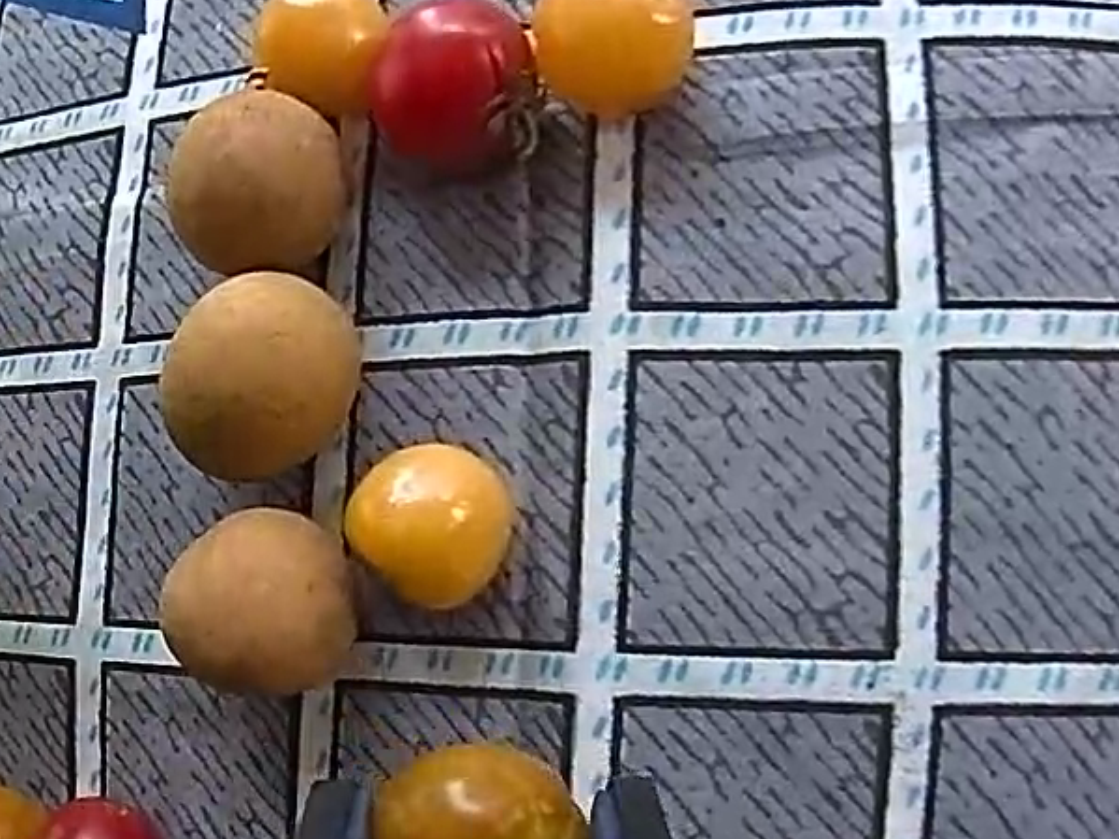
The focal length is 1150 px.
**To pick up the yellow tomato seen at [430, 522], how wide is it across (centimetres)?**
2.1 cm.

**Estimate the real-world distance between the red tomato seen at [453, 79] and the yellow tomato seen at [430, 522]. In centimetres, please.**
5.6 cm.

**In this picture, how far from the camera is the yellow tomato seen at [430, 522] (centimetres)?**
13.7 cm.

